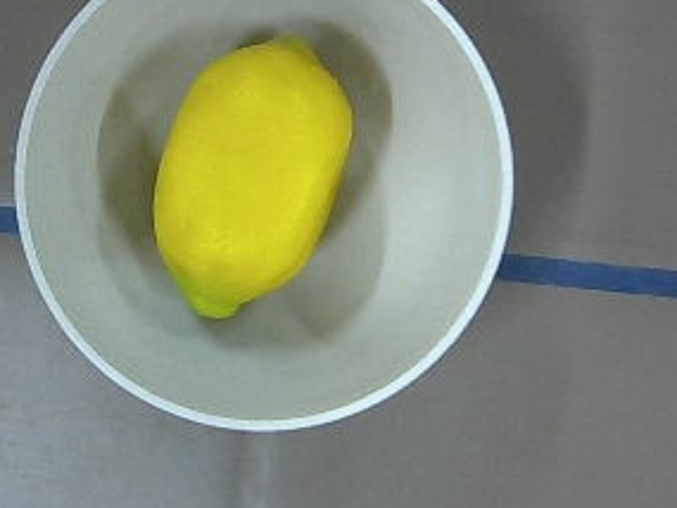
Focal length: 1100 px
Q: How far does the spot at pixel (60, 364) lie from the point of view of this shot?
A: approximately 404 millimeters
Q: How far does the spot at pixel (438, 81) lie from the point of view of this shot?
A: approximately 347 millimeters
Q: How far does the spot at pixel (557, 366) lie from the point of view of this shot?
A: approximately 399 millimeters
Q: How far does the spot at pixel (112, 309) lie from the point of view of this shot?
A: approximately 358 millimeters
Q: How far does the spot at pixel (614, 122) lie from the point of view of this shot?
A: approximately 391 millimeters
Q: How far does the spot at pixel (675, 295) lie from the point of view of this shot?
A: approximately 395 millimeters
